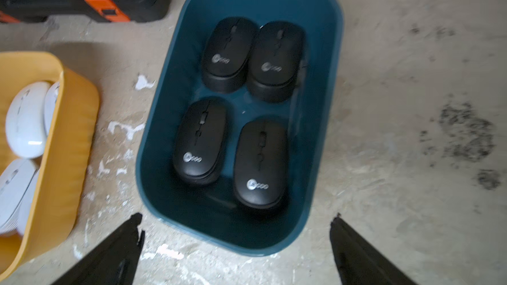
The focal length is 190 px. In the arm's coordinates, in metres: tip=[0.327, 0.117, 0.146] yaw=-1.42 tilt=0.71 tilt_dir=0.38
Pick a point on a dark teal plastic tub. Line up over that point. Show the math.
Dark teal plastic tub: at (202, 211)
Going straight down, the gripper lands at: (252, 198)
Offset right in the image ≈ -0.053 m
Offset up in the image ≈ -0.014 m
Image right, in the arm's axes = (cos(yaw), sin(yaw)) = (cos(-1.42), sin(-1.42)) = (0.150, -0.989)
Image up, in the arm's axes = (-sin(yaw), cos(yaw)) = (0.989, 0.150)
Move = offset right × image right + offset up × image up = -0.053 × (0.150, -0.989) + (-0.014) × (0.989, 0.150) = (-0.022, 0.050) m
New position = tip + move = (0.327, 0.117) + (-0.022, 0.050) = (0.305, 0.167) m
Distance to move = √((-0.022)² + 0.050²) = 0.055 m
Already lined up (within 0.02 m)? 0.055 ≥ 0.02, so no
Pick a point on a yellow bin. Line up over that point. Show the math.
Yellow bin: at (49, 214)
Going straight down, the gripper lands at: (252, 198)
Offset right in the image ≈ -0.232 m
Offset up in the image ≈ -0.023 m
Image right, in the arm's axes = (cos(yaw), sin(yaw)) = (cos(-1.42), sin(-1.42)) = (0.150, -0.989)
Image up, in the arm's axes = (-sin(yaw), cos(yaw)) = (0.989, 0.150)
Move = offset right × image right + offset up × image up = -0.232 × (0.150, -0.989) + (-0.023) × (0.989, 0.150) = (-0.058, 0.226) m
New position = tip + move = (0.327, 0.117) + (-0.058, 0.226) = (0.269, 0.343) m
Distance to move = √((-0.058)² + 0.226²) = 0.233 m
Already lined up (within 0.02 m)? 0.233 ≥ 0.02, so no
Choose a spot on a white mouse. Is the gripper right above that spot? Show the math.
White mouse: at (49, 96)
Going straight down, the gripper lands at: (252, 198)
Offset right in the image ≈ -0.288 m
Offset up in the image ≈ 0.119 m
Image right, in the arm's axes = (cos(yaw), sin(yaw)) = (cos(-1.42), sin(-1.42)) = (0.150, -0.989)
Image up, in the arm's axes = (-sin(yaw), cos(yaw)) = (0.989, 0.150)
Move = offset right × image right + offset up × image up = -0.288 × (0.150, -0.989) + 0.119 × (0.989, 0.150) = (0.074, 0.303) m
New position = tip + move = (0.327, 0.117) + (0.074, 0.303) = (0.401, 0.420) m
Distance to move = √(0.074² + 0.303²) = 0.312 m
Lined up (within 0.02 m)? 0.312 ≥ 0.02, so no
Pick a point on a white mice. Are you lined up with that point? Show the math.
White mice: at (25, 124)
Going straight down, the gripper lands at: (252, 198)
Offset right in the image ≈ -0.321 m
Offset up in the image ≈ 0.080 m
Image right, in the arm's axes = (cos(yaw), sin(yaw)) = (cos(-1.42), sin(-1.42)) = (0.150, -0.989)
Image up, in the arm's axes = (-sin(yaw), cos(yaw)) = (0.989, 0.150)
Move = offset right × image right + offset up × image up = -0.321 × (0.150, -0.989) + 0.080 × (0.989, 0.150) = (0.031, 0.329) m
New position = tip + move = (0.327, 0.117) + (0.031, 0.329) = (0.358, 0.446) m
Distance to move = √(0.031² + 0.329²) = 0.330 m
Lined up (within 0.02 m)? 0.330 ≥ 0.02, so no
